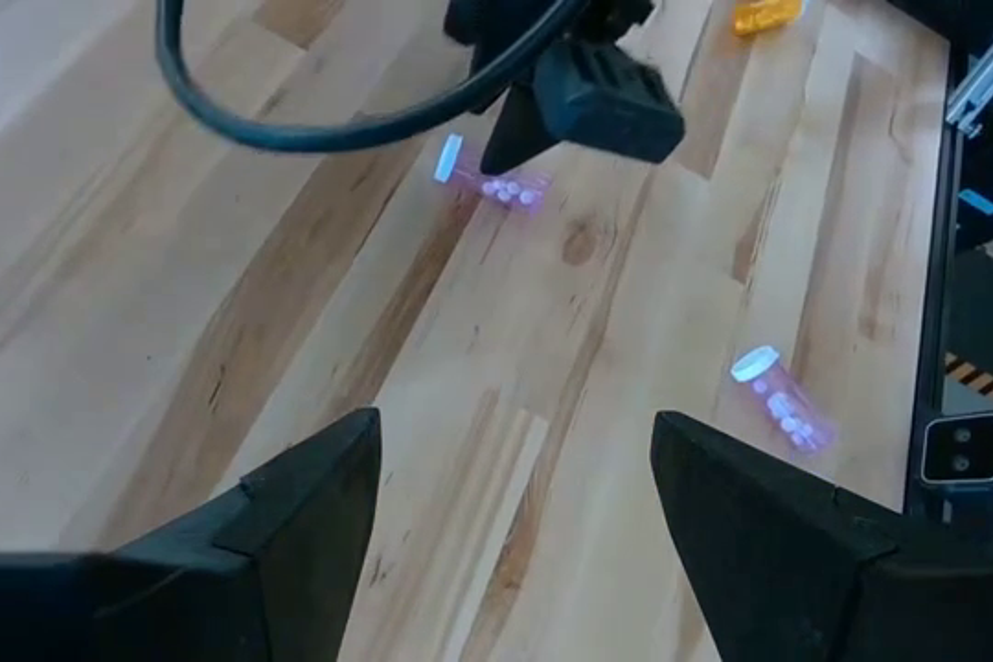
[request] the pink bottle at (758, 370) less than 6 inches from the end effector fingertips
Return a boolean.
[reply] false
